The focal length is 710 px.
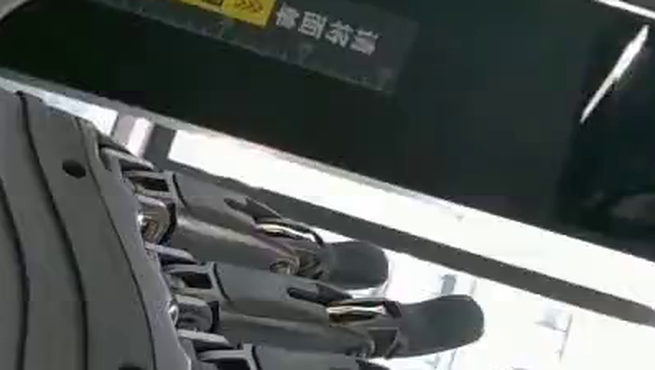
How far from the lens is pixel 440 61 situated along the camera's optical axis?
0.432m

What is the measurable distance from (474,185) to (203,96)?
17.0 cm

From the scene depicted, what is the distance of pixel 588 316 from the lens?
8.969ft

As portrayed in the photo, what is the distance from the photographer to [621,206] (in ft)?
1.343

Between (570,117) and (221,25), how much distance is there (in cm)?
22.1

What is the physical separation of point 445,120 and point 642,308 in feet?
8.563

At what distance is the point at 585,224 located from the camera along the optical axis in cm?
41.0

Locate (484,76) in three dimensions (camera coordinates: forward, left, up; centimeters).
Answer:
(42.9, -9.7, 6.7)

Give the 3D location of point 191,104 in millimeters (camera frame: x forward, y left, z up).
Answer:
(440, 78, 48)

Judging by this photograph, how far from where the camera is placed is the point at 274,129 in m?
0.433

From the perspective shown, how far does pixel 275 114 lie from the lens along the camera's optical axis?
435mm

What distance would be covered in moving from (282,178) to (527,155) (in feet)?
8.344

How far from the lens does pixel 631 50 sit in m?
0.424

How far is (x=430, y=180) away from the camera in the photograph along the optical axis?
1.380 feet

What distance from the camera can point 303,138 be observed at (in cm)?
43.1

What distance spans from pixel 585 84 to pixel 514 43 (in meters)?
0.051

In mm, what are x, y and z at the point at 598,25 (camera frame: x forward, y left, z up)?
(429, -172, 102)
